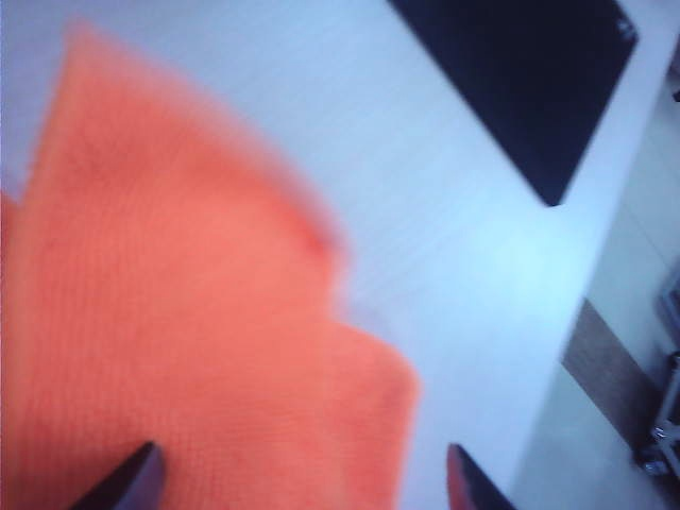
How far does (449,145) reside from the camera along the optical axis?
0.930 feet

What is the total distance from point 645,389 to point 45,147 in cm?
204.0

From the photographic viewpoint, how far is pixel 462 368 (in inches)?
9.59

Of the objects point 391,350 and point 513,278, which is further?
point 513,278

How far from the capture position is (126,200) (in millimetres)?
171

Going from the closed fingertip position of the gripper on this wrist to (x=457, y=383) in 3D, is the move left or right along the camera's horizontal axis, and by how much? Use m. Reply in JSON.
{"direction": "right", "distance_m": 0.063}

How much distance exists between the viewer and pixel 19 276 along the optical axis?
0.15 metres

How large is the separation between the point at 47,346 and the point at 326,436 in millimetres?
103

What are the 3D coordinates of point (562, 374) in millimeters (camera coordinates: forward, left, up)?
(1499, -660, -366)

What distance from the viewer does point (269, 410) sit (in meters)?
0.18

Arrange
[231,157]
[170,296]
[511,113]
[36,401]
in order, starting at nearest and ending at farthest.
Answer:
[36,401], [170,296], [231,157], [511,113]

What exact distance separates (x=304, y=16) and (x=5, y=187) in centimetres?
15.9

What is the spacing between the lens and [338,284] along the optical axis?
0.21 m

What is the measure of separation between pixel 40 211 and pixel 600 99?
1.387ft

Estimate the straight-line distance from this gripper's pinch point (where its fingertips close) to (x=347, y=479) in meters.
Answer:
0.11

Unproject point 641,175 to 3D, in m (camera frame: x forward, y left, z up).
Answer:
(2.231, -1.344, 0.371)

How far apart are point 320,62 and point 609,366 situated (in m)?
1.75

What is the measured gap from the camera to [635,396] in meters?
1.70

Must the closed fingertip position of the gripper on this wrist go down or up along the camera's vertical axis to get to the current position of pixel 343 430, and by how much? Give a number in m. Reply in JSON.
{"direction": "down", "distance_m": 0.033}

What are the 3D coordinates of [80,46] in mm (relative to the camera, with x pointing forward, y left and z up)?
(175, 97, 76)

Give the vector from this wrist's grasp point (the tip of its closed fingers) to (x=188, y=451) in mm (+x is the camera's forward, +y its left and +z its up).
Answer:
(66, 44, -27)

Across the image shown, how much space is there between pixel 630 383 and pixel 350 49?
1.84m

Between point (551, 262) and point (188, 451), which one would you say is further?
point (551, 262)

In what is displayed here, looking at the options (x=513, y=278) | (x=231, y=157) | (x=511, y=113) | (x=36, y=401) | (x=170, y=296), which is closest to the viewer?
(x=36, y=401)

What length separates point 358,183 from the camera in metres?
0.23

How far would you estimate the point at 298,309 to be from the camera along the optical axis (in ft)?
0.65

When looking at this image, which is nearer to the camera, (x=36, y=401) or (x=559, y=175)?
(x=36, y=401)
